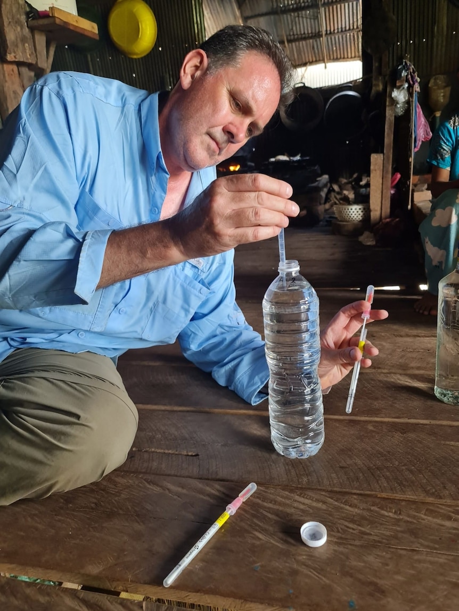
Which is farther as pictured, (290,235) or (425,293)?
(290,235)

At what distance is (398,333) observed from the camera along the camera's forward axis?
198cm

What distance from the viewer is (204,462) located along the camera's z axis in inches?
46.4

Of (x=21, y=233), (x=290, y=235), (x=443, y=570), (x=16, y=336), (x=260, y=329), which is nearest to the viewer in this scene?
(x=443, y=570)

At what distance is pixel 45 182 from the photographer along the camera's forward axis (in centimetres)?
113

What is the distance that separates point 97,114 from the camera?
1.29m

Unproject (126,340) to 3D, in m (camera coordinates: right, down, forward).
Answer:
(-0.33, 0.11, 1.48)

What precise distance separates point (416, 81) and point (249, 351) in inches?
133

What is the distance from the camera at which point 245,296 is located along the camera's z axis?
109 inches

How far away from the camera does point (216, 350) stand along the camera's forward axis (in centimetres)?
160

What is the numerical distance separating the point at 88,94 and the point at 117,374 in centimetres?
81

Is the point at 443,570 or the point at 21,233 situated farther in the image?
the point at 21,233

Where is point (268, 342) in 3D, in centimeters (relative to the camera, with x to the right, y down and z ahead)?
(12, 12, 147)

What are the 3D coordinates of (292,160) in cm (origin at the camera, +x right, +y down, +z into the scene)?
(70, -160, 514)

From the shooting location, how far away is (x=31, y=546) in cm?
95

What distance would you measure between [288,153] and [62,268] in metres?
5.65

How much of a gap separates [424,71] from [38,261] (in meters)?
5.48

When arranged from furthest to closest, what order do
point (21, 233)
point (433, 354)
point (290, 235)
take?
point (290, 235), point (433, 354), point (21, 233)

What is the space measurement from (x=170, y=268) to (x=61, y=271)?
0.54 meters

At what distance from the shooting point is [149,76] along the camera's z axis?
5828 mm

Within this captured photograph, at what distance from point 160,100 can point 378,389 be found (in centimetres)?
116

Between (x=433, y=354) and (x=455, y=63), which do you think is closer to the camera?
(x=433, y=354)

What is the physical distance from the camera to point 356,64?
23.1 feet
